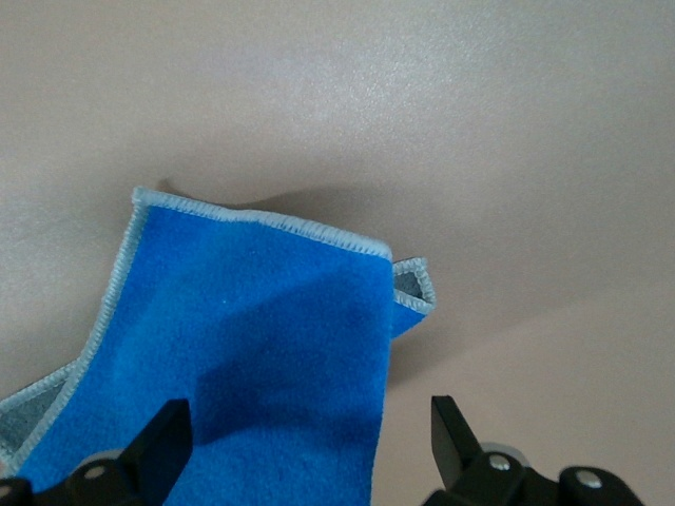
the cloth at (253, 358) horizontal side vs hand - Left
